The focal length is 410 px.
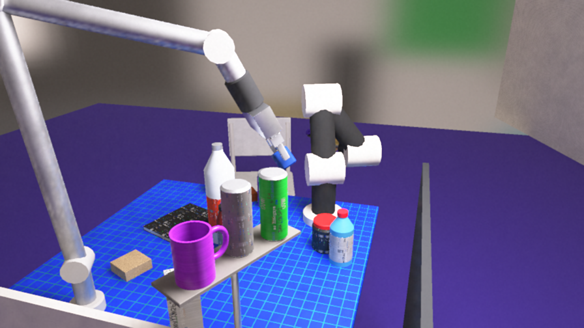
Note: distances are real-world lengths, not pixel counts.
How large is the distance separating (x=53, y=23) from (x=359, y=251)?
948mm

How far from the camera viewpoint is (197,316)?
83.8cm

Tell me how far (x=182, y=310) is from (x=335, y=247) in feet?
1.544

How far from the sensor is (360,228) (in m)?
1.355

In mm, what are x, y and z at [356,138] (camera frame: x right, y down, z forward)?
(214, -85, 1364)

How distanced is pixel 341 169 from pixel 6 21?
905mm

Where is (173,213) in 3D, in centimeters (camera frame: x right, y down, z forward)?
(-40.8, 17.0, 142.8)

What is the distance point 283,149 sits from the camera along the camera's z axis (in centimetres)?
91.8

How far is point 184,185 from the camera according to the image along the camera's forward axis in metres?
1.668

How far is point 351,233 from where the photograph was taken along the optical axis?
3.708ft

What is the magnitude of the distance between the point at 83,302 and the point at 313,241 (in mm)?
615

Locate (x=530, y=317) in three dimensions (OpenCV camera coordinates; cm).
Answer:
(127.7, 82.4, 221.3)

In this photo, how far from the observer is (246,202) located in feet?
2.296

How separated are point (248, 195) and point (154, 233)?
739mm

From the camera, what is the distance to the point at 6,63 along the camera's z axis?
0.755 m

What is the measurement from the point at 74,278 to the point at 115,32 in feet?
1.809

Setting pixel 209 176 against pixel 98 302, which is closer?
pixel 98 302

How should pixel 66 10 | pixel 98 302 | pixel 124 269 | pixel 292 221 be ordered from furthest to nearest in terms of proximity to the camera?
1. pixel 292 221
2. pixel 124 269
3. pixel 98 302
4. pixel 66 10

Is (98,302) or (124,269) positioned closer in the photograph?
(98,302)

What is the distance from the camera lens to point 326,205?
1.343m

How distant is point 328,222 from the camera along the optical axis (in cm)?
119.9

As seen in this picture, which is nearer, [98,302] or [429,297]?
[429,297]

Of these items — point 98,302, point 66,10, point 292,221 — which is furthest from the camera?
point 292,221
